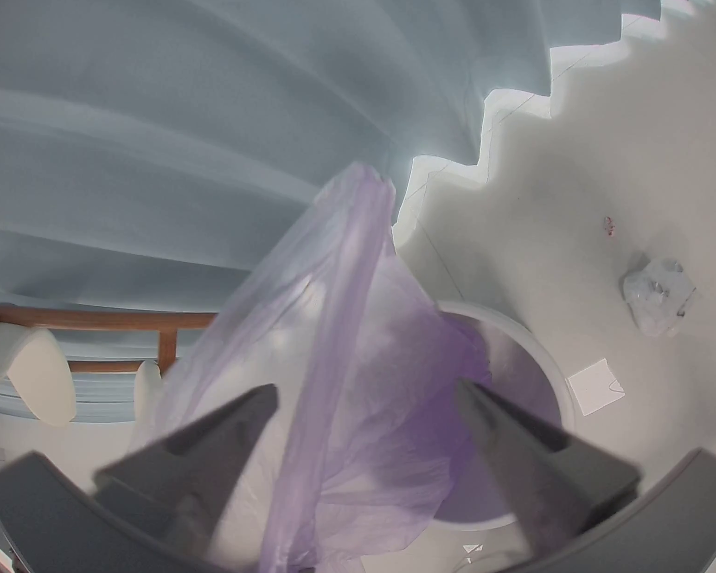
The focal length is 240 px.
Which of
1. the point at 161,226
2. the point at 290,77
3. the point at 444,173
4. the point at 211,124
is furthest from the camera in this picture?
the point at 444,173

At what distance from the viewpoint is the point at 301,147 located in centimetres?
28.2

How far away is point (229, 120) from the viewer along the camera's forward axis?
20.7 centimetres

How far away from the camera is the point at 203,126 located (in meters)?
0.19

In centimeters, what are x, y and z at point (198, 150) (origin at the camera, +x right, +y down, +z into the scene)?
(-16.9, -13.8, 20.1)

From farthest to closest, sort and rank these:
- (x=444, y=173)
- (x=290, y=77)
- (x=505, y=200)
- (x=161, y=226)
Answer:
(x=444, y=173) → (x=505, y=200) → (x=161, y=226) → (x=290, y=77)

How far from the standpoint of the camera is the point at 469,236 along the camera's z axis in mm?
418

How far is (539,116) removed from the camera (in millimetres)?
321

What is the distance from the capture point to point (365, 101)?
0.977 ft

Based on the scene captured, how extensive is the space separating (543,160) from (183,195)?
60.7 centimetres

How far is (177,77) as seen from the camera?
5.97 inches

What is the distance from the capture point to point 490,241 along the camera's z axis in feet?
1.28

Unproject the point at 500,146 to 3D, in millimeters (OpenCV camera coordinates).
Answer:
(277, -269, 378)

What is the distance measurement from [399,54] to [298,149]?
168 mm

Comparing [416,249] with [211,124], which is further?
[416,249]

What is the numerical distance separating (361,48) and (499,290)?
402 millimetres

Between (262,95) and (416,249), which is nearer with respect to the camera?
(262,95)

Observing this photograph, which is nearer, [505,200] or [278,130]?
[278,130]

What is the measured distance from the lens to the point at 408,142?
398 mm

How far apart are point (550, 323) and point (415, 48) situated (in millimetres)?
416

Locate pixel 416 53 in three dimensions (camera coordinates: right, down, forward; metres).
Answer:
(0.058, -0.234, 0.174)

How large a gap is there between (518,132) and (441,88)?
0.829ft

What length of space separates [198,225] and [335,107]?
0.28 meters
